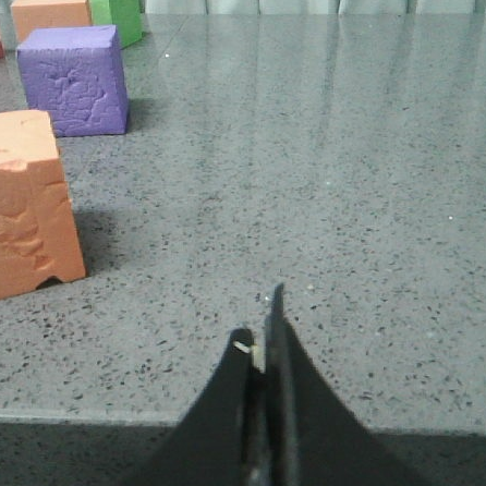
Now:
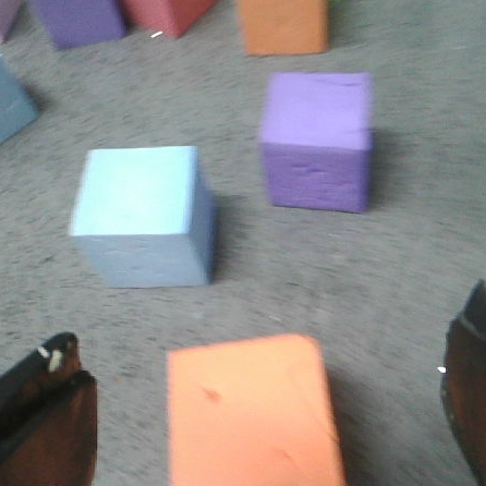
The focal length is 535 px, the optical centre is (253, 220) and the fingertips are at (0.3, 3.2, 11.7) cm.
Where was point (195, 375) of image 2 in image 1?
out of view
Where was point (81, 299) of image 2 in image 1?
out of view
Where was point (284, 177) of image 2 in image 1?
[46, 93]
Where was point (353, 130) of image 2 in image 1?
[101, 42]
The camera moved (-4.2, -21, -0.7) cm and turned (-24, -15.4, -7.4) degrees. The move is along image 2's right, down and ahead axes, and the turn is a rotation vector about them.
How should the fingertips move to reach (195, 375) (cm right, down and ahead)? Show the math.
Same point in image 1: out of view, so can't triangulate
Estimated depth ≈ 22.3 cm
Right of the camera = (x - centre x) · depth / focal length = (195 - 253) · 22.3 / 535 = -2.4 cm
Down from the camera = (y - centre y) · depth / focal length = (375 - 220) · 22.3 / 535 = 6.5 cm
From the fingertips = (right, down, depth) - fingertips = (-2.4, 6.5, 22.3) - (0.3, 3.2, 11.7) = (-2.7, 3.3, 10.6) cm
If I closed now, would that point be between the fingertips? no
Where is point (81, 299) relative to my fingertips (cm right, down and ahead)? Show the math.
Same point in image 1: out of view, so can't triangulate
Estimated depth ≈ 31.8 cm
Right of the camera = (x - centre x) · depth / focal length = (81 - 253) · 31.8 / 535 = -10.2 cm
Down from the camera = (y - centre y) · depth / focal length = (299 - 220) · 31.8 / 535 = 4.7 cm
From the fingertips = (right, down, depth) - fingertips = (-10.2, 4.7, 31.8) - (0.3, 3.2, 11.7) = (-10.5, 1.5, 20.1) cm
If I closed now, would that point be between the fingertips? no
